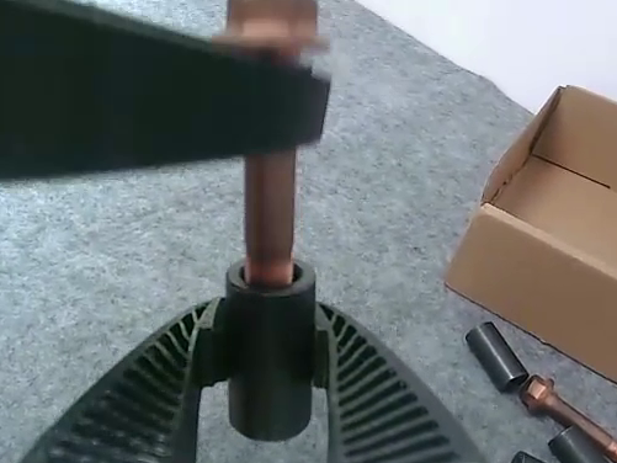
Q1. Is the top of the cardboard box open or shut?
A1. The top of the cardboard box is open.

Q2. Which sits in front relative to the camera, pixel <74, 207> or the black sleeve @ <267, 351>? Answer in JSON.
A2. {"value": "black sleeve @ <267, 351>"}

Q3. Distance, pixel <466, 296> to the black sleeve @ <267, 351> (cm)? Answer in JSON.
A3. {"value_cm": 24.5}

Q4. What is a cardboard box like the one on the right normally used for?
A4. It is normally used for storing or transporting items.

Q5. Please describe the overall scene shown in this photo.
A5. A ribbed gripper holds a black cylindrical sleeve, with a copper-coloured rod positioned in its top end and a blurred dark form across the upper left. Beneath is a speckled grey surface, with a brown cardboard box on the right. Further dark cylinders and a copper-coloured bolt-like part lie near the lower right corner.

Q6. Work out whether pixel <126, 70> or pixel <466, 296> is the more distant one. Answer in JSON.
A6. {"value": "pixel <466, 296>"}

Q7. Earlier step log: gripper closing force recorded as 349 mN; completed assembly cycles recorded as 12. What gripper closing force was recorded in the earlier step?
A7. The recorded gripper closing force was 349 mN.

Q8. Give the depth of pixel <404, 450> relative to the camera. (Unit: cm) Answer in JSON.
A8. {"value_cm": 8.5}

